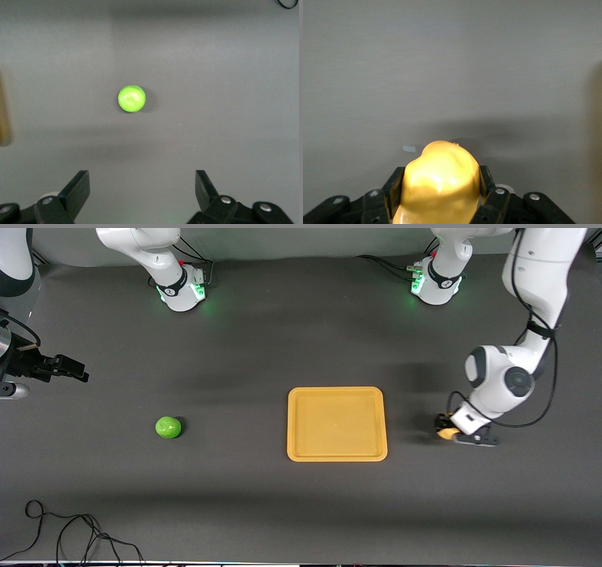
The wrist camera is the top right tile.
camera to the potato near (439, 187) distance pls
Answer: Approximately 5.2in.
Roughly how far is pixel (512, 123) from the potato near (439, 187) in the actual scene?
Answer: Approximately 4.5in.
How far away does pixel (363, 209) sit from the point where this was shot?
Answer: Approximately 3.7in.
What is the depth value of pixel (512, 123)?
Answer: Approximately 8.0in.
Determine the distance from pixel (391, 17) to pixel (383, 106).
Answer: Approximately 3.8in.
